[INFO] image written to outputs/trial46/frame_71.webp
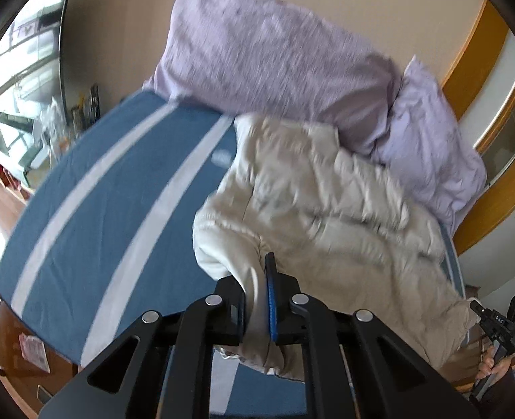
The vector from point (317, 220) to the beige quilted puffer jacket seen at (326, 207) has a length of 2.7cm.
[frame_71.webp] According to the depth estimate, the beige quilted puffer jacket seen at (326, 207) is 30.2cm from the camera.
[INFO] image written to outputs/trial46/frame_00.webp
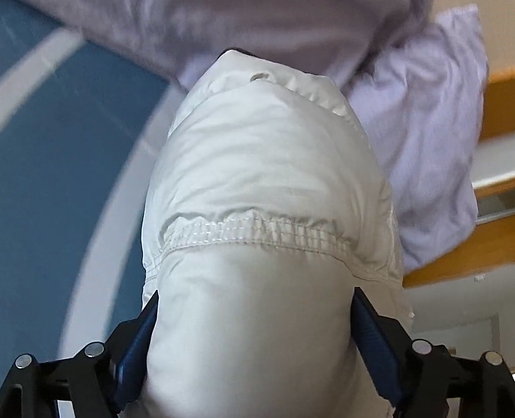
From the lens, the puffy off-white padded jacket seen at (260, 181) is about 9.5cm away.
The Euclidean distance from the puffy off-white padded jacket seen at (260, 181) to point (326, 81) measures 8.4cm.
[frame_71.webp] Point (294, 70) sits 37.4cm from the camera.
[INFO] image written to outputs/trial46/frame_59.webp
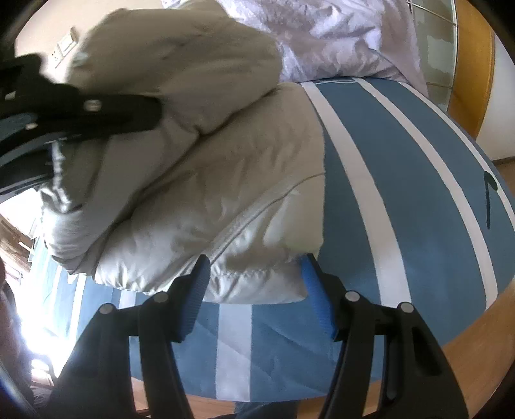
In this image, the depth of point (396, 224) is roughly 15.0cm.
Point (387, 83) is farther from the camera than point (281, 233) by 20.8cm.
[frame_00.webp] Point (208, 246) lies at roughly 8.3cm from the camera.
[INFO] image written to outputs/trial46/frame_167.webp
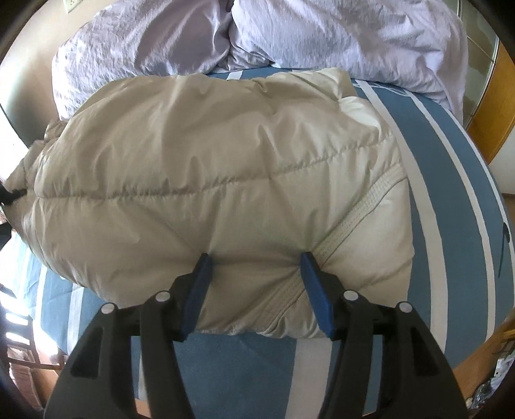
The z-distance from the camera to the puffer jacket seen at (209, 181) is 11.3cm.
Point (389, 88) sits 28.7cm from the camera.
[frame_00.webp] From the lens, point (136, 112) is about 19.5cm away.
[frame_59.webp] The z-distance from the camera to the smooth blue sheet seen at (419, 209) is 15.0cm.
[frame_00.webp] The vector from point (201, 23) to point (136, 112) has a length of 9.2cm.
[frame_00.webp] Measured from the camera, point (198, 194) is 9.3cm away.
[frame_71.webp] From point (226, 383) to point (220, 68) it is 54.1cm.
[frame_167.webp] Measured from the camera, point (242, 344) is 12.7cm away.
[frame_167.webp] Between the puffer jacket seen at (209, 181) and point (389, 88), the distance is 42.4cm.
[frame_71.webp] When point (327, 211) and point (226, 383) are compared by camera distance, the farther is point (327, 211).
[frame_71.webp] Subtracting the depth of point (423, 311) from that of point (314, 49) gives 10.1cm.
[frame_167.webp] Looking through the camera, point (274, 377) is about 11.2cm away.
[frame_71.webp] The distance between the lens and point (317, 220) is 29.3cm.
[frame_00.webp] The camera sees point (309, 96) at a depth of 12.5cm.
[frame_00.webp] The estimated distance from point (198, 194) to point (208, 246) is 2.0cm.
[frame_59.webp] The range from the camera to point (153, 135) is 9.1cm.
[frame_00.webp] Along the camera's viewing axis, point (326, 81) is 13.8cm out.
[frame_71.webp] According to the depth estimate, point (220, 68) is 37.7cm from the camera.
